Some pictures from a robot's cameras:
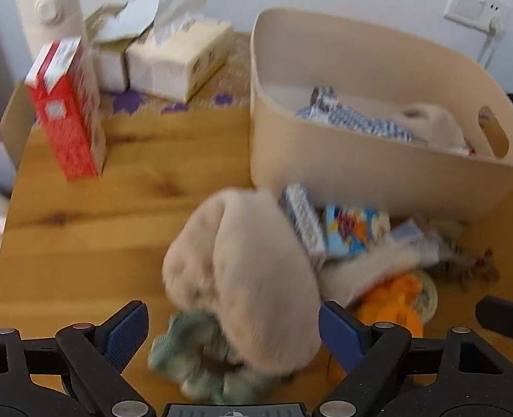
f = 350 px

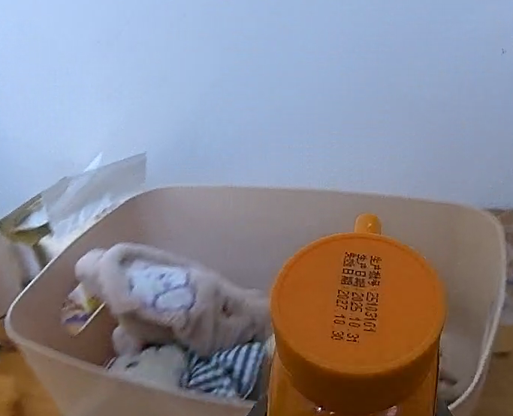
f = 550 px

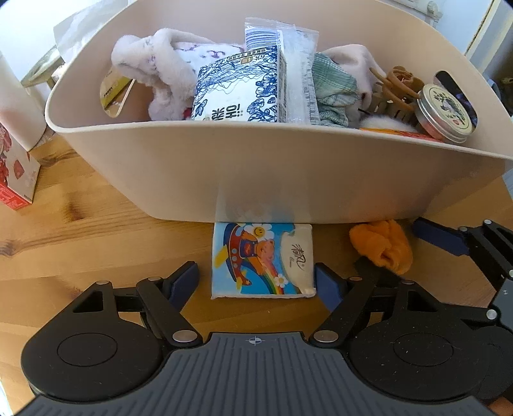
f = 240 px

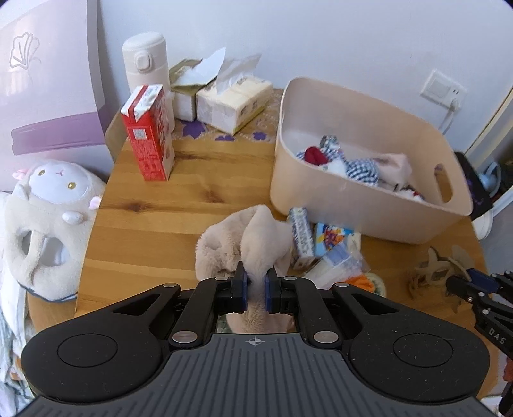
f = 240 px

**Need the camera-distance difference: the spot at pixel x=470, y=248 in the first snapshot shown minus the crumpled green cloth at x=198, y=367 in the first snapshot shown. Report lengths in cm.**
9.8cm

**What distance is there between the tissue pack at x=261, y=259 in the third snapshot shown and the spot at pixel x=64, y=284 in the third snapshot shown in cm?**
17.5cm

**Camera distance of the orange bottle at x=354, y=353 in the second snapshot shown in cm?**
8.4cm

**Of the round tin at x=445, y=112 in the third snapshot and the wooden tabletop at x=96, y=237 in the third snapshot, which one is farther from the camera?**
the wooden tabletop

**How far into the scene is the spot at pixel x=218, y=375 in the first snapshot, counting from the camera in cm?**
21.8cm

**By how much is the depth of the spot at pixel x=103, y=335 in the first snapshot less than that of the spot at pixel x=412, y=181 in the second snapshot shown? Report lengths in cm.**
48.6cm

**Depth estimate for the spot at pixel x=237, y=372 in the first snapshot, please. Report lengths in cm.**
22.0cm

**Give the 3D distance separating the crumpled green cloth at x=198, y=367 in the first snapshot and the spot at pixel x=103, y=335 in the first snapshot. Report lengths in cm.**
14.2cm

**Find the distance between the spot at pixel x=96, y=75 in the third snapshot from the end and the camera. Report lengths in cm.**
61.7cm

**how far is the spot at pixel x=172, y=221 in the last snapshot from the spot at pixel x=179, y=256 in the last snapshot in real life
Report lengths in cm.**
5.0cm

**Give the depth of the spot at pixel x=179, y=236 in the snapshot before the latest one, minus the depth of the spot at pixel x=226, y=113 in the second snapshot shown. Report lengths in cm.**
-43.6cm

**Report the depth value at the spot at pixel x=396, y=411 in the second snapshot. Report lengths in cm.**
9.0cm

